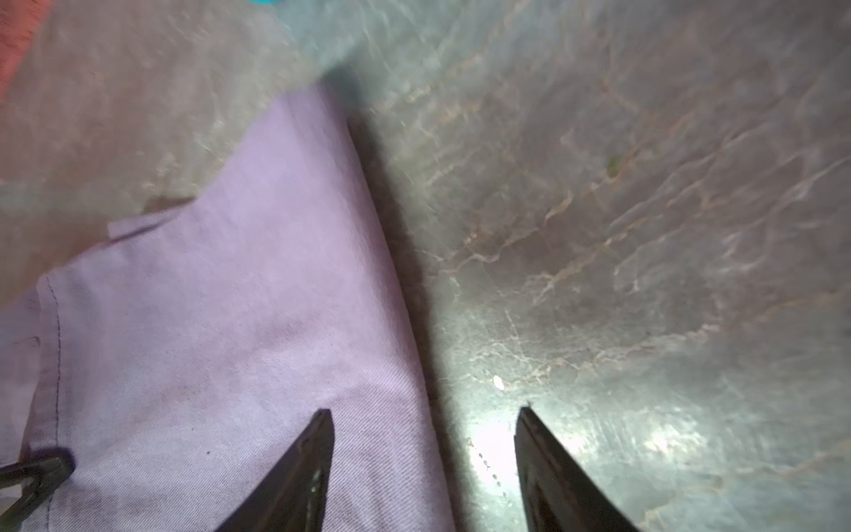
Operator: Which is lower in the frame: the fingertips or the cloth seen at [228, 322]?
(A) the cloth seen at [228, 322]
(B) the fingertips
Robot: (B) the fingertips
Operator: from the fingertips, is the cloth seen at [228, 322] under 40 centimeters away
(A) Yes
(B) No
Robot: (A) Yes
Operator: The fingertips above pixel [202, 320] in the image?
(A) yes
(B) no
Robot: (B) no
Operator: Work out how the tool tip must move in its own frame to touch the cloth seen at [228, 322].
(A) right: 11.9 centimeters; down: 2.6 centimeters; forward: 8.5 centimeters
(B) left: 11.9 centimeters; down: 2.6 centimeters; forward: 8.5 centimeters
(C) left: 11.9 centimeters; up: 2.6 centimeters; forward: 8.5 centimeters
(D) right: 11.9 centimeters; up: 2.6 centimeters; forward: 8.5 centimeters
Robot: (B) left: 11.9 centimeters; down: 2.6 centimeters; forward: 8.5 centimeters
